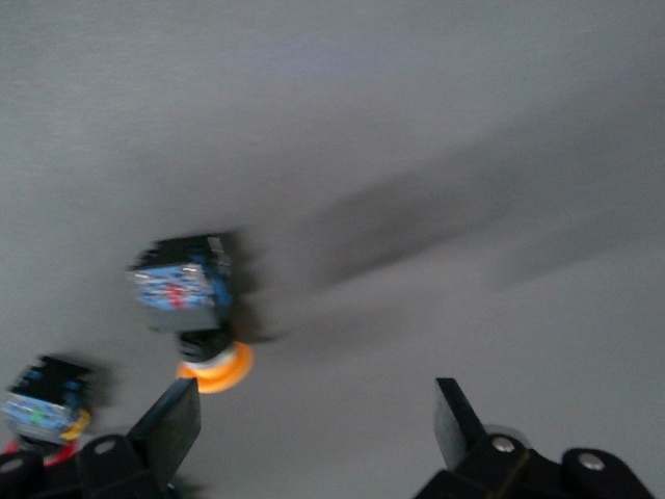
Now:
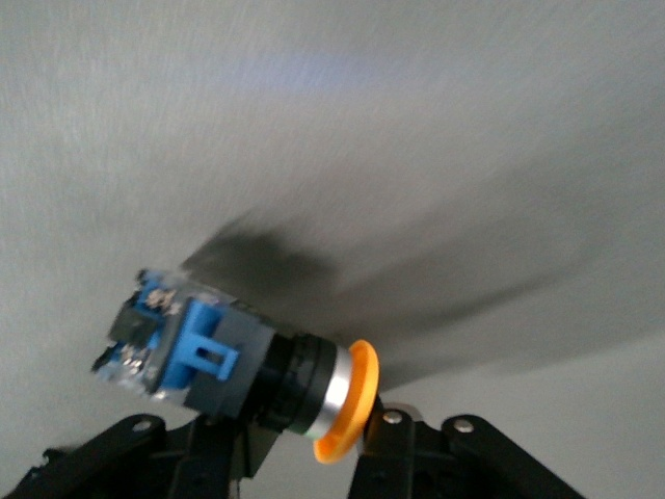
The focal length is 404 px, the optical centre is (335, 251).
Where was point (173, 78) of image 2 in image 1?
[128, 87]
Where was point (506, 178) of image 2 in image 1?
[356, 161]
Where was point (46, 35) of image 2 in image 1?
[42, 56]
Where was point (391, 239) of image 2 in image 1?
[282, 201]
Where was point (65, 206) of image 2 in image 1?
[56, 171]
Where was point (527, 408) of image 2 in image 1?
[393, 328]
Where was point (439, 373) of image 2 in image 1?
[326, 300]
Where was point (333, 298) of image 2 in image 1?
[246, 242]
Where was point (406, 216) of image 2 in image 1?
[291, 185]
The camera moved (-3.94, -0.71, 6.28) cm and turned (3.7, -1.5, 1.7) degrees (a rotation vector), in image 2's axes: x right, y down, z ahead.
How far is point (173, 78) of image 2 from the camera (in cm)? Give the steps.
Match in image 1: (128, 87)
Lens distortion: small
Without the rotation = (128, 87) rotated by (-3.7, 1.5, -1.7) degrees = (142, 124)
Disparity in y = 124 - 78 = 46 px
Pixels from centre = 124 - 251 = -127 px
Depth = (focal length * move down - pixels from centre * move ahead) / disparity = (404 * (-0.71) - (-127) * 6.28) / 46 = (-286.84 - (-797.56)) / 46 = 510.72 / 46 = 11.1 cm
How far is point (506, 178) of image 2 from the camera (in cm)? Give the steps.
Match in image 1: (356, 161)
Lens distortion: small
Without the rotation = (356, 161) rotated by (-3.7, 1.5, -1.7) degrees = (364, 187)
Disparity in x = 364 - 506 = -142 px
Pixels from centre = 364 - 335 = 29 px
Depth = (focal length * move right - pixels from centre * move ahead) / disparity = (404 * (-3.94) - 29 * 6.28) / (-142) = (-1591.76 - 182.12) / (-142) = -1773.88 / (-142) = 12.5 cm
